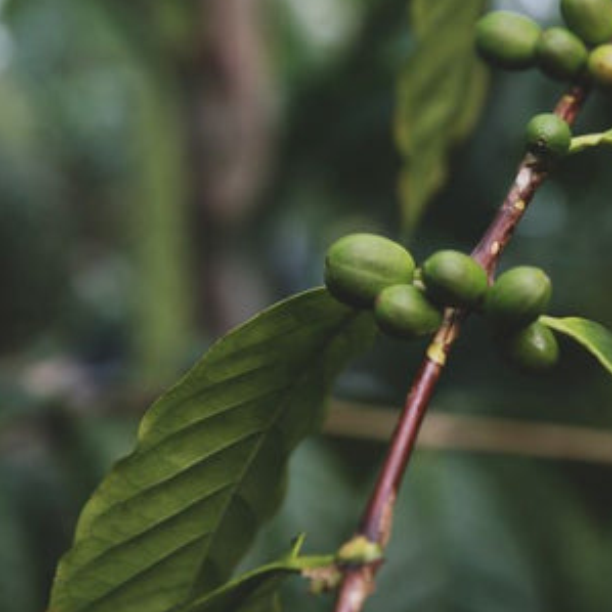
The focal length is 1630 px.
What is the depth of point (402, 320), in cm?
27.1
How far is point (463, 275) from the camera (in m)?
0.273
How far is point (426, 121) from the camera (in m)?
0.400
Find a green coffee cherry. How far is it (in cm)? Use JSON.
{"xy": [365, 267], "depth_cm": 27.6}
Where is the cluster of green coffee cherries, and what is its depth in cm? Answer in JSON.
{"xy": [439, 291], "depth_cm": 27.5}
